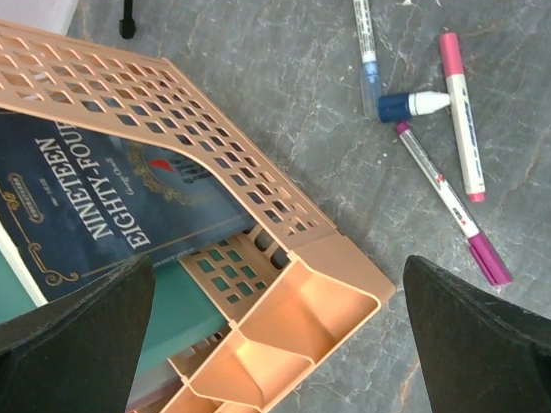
<question>If my eyes are on the blue-capped marker at pixel (399, 106) and I'm where the camera is, should I glance left or right to spot the magenta marker at pixel (484, 253)?</question>
<answer>right</answer>
<question>If I crop a thin strip at a time from the right side, which of the magenta marker at pixel (484, 253) or the blue-capped marker at pixel (399, 106) stays in the picture longer?</question>
<answer>the blue-capped marker</answer>
